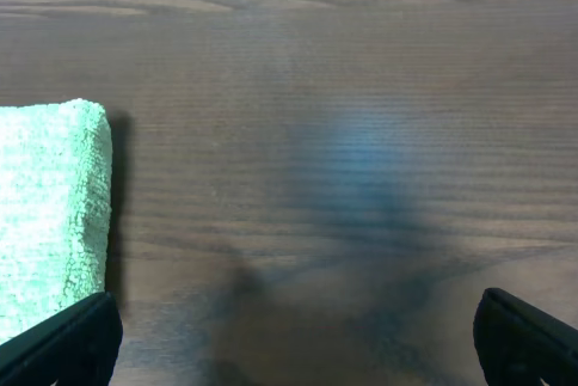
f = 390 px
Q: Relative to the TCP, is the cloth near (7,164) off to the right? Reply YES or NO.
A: NO
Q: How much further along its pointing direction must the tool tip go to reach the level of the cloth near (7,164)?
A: 82 mm
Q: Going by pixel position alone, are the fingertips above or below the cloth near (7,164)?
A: below
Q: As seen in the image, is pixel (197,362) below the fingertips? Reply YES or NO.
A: YES
